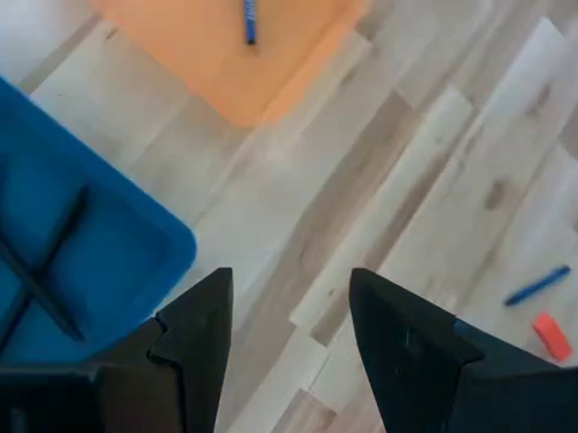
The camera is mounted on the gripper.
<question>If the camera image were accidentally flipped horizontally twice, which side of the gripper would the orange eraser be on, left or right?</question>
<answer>right</answer>
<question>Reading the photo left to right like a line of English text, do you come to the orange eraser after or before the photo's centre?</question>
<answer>after</answer>
